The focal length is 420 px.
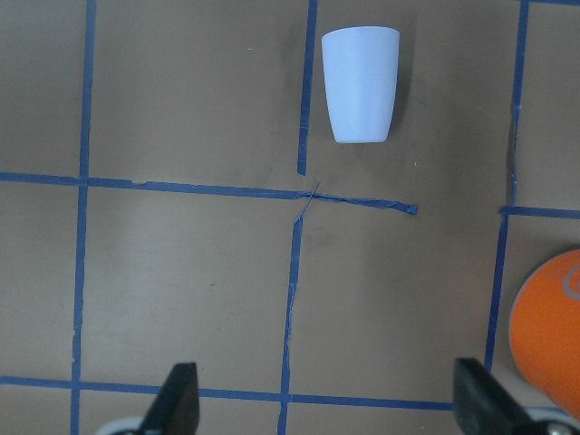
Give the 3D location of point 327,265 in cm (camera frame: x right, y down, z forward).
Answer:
(4.2, 5.3, 48.5)

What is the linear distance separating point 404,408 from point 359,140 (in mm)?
322

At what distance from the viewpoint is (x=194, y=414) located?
142mm

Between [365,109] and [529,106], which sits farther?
[529,106]

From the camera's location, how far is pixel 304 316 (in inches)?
19.27

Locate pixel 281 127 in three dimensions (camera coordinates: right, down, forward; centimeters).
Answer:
(-1.1, -10.3, 47.3)

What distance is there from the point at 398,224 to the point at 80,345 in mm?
395

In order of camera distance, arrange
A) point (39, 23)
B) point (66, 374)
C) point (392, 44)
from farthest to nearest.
point (66, 374)
point (39, 23)
point (392, 44)

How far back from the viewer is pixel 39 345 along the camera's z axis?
1.600ft

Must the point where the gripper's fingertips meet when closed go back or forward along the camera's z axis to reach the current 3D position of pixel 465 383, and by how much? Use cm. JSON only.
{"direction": "back", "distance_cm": 2.5}

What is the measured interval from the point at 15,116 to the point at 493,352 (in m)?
0.612

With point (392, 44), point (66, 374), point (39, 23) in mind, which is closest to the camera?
point (392, 44)

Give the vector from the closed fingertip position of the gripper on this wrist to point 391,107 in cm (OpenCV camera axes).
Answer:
(8.8, -16.9, 26.0)

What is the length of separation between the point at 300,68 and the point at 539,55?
10.61 inches

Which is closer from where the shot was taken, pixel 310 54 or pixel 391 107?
pixel 391 107

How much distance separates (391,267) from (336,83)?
216 mm

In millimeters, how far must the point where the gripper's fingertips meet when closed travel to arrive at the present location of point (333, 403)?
377

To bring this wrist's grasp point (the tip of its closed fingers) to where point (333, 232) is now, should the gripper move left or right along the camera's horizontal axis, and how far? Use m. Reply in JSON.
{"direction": "right", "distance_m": 0.037}

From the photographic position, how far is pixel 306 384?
496 millimetres

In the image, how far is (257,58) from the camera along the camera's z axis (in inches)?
18.36

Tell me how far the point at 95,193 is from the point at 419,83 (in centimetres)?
38.4

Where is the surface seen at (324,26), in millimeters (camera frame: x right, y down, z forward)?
(37, -213, 465)

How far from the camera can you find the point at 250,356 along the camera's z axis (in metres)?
0.492

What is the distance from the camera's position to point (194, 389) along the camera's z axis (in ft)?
0.467

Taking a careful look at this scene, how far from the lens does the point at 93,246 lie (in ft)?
1.573

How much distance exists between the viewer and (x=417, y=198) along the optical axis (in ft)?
1.578

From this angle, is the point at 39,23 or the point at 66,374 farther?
the point at 66,374
